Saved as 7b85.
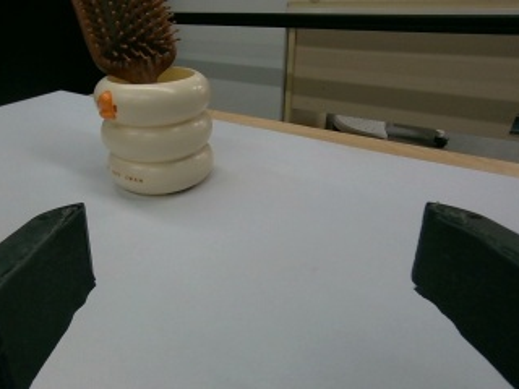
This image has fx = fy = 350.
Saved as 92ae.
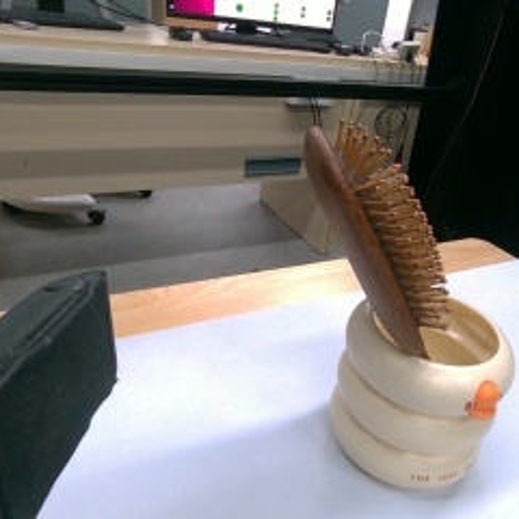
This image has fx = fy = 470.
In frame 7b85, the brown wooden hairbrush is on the left.
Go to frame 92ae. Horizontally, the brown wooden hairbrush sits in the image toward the right.
